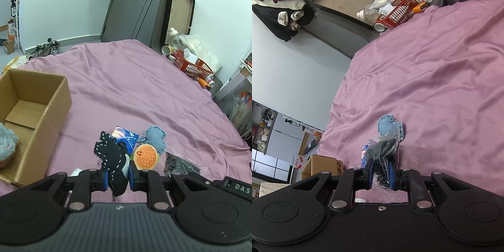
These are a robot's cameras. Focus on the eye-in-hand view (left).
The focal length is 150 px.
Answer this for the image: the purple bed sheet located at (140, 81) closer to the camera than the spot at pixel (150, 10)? yep
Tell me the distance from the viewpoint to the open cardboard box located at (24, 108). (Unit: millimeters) That's 264 millimeters.
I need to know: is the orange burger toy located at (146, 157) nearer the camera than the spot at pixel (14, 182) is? nope
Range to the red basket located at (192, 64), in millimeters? The camera is 550 millimeters from the red basket located at (192, 64).
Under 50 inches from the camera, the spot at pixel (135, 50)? yep
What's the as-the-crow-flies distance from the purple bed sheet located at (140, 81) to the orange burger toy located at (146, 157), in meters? approx 0.267 meters
